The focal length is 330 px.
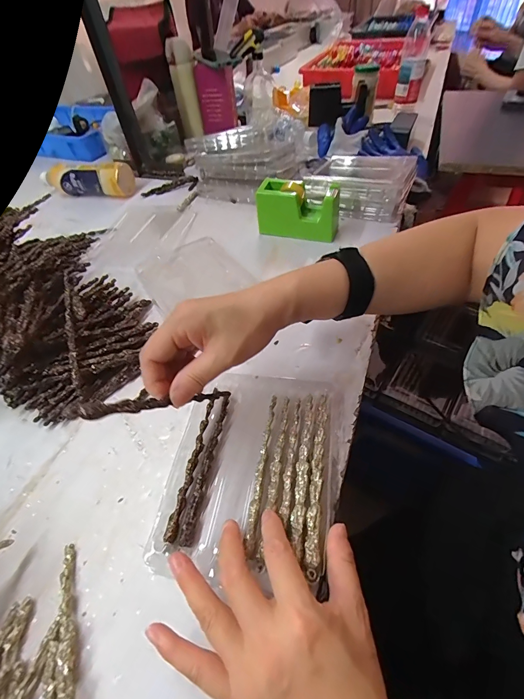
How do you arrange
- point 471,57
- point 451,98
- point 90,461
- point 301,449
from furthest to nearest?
point 471,57 > point 451,98 > point 90,461 > point 301,449

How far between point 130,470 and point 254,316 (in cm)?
19.8

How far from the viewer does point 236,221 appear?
62.5cm

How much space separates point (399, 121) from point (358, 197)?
11.70 inches

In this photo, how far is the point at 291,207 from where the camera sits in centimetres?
52.9

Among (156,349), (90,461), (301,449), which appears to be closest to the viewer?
(156,349)

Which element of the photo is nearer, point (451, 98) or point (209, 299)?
point (209, 299)

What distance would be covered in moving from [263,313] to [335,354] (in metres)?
0.156

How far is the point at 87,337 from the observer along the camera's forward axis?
40.9cm

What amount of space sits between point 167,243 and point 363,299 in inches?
15.47

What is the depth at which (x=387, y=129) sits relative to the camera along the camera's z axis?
0.723 meters

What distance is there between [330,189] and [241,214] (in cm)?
18.5

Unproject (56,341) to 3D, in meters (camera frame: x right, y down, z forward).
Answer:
(-0.235, -0.009, 0.383)

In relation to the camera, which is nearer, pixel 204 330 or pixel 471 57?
pixel 204 330

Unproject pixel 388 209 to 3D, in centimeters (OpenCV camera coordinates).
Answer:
(21.5, -23.6, 56.7)

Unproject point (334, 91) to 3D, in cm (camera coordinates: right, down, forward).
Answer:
(15.4, -55.2, 71.6)

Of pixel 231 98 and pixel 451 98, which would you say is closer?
pixel 231 98

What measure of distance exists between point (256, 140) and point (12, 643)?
814 mm

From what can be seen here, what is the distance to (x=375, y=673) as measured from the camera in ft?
0.658

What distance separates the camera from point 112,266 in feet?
1.846

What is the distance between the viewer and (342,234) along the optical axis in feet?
1.897

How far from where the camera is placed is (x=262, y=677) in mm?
193

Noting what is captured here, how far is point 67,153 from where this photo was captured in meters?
0.873
